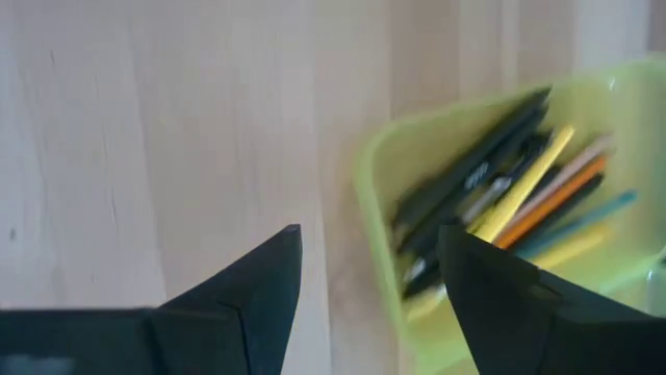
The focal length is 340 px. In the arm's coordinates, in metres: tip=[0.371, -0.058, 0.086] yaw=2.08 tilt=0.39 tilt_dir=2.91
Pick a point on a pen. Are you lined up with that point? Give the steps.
Pen: at (421, 201)
Going straight down, the gripper lands at: (308, 207)
Error right in the picture ≈ 0.069 m
Error up in the picture ≈ 0.003 m
Picture right, in the arm's axes = (cos(yaw), sin(yaw)) = (cos(2.08), sin(2.08)) = (-0.487, 0.873)
Picture up, in the arm's axes = (-sin(yaw), cos(yaw)) = (-0.873, -0.487)
Move = error right * picture right + error up * picture up = 0.069 * (-0.487, 0.873) + 0.003 * (-0.873, -0.487) = (-0.036, 0.059) m
Target = tip + move = (0.371, -0.058) + (-0.036, 0.059) = (0.335, 0.001) m
Distance to move = sqrt((-0.036)^2 + 0.059^2) = 0.069 m
Lined up (within 0.02 m)? 0.069 >= 0.02, so no
